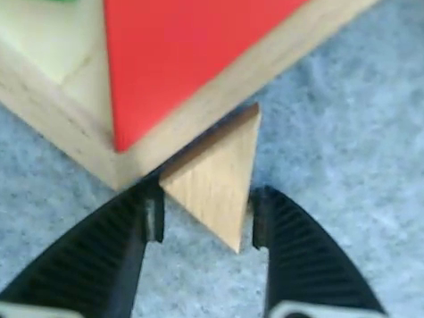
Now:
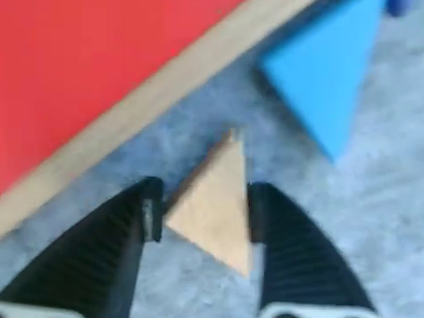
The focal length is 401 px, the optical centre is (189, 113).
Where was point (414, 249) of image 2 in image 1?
out of view
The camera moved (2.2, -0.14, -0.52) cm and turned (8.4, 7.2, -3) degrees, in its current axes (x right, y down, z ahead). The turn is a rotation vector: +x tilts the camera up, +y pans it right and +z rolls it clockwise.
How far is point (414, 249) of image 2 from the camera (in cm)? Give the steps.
Same point in image 1: out of view, so can't triangulate
Depth by eye ≈ 12.2 cm
